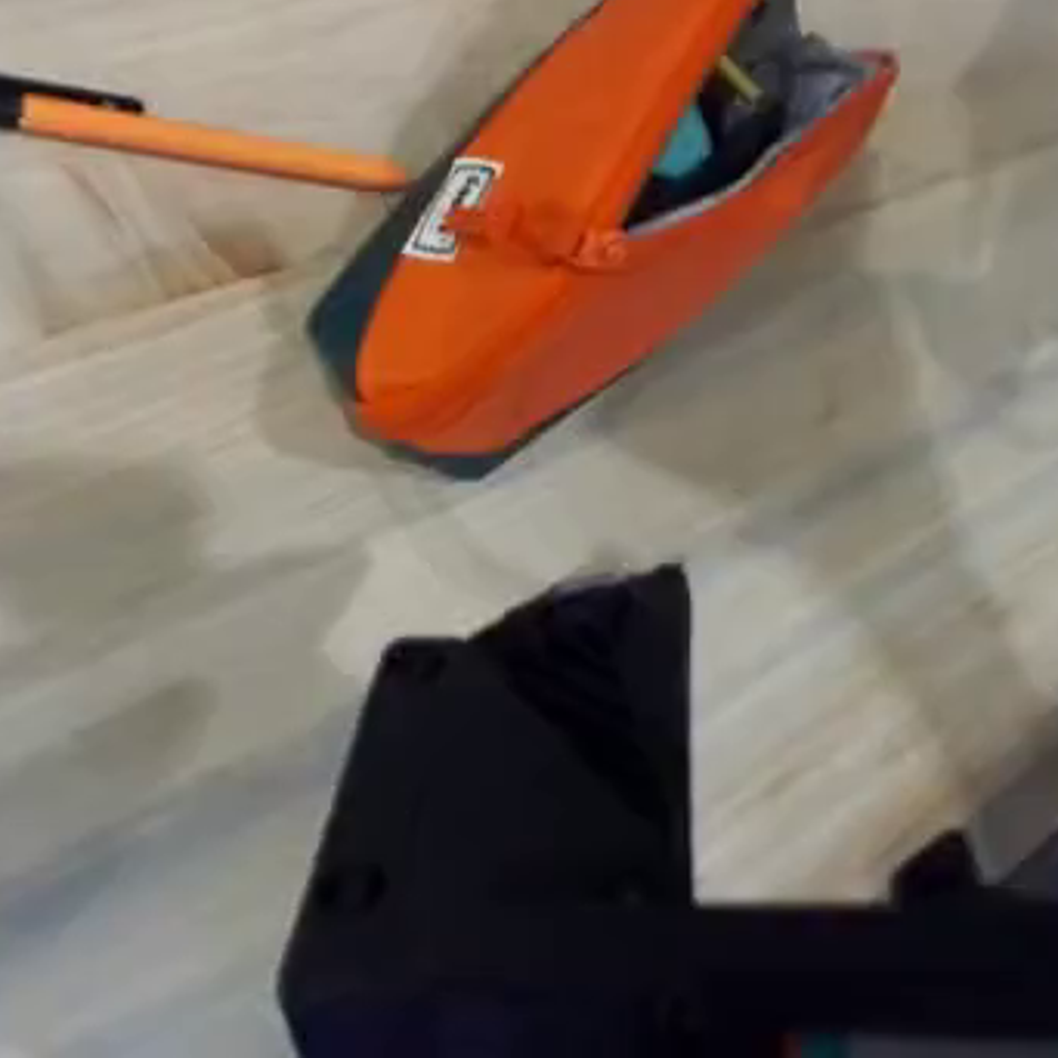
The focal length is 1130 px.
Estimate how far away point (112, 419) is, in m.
0.33
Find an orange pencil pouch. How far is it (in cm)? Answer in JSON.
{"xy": [555, 252], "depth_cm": 31.0}
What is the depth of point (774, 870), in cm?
46.0
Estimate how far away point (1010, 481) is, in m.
0.55
